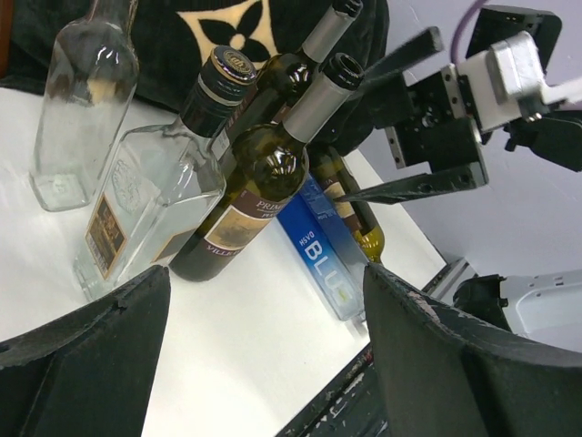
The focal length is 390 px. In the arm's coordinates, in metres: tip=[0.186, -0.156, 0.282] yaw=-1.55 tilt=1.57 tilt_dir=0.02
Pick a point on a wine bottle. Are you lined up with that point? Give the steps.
Wine bottle: pixel (265, 164)
Where the gripper would land, going straight down: (103, 420)
Gap right in the image ~ 0.048 m
Gap up in the image ~ 0.163 m
Image right, in the arm's axes = (cos(yaw), sin(yaw)) = (cos(-1.55), sin(-1.55)) = (0.021, -1.000)
Image up, in the arm's axes = (-sin(yaw), cos(yaw)) = (1.000, 0.021)
Move = gap right * image right + gap up * image up = 0.048 * (0.021, -1.000) + 0.163 * (1.000, 0.021) = (0.164, -0.045) m
Goal = tip + move = (0.186, -0.156) + (0.164, -0.045) = (0.350, -0.201) m
Distance to move = sqrt(0.164**2 + (-0.045)**2) = 0.170 m
Lined up (within 0.02 m)? 0.170 >= 0.02, so no
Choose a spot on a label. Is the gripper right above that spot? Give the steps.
Label: pixel (251, 211)
Where the gripper would land, going straight down: (103, 420)
Gap right in the image ~ 0.059 m
Gap up in the image ~ 0.149 m
Image right, in the arm's axes = (cos(yaw), sin(yaw)) = (cos(-1.55), sin(-1.55)) = (0.021, -1.000)
Image up, in the arm's axes = (-sin(yaw), cos(yaw)) = (1.000, 0.021)
Move = gap right * image right + gap up * image up = 0.059 * (0.021, -1.000) + 0.149 * (1.000, 0.021) = (0.150, -0.056) m
Goal = tip + move = (0.186, -0.156) + (0.150, -0.056) = (0.336, -0.212) m
Distance to move = sqrt(0.150**2 + (-0.056)**2) = 0.160 m
Lined up (within 0.02 m)? 0.160 >= 0.02, so no
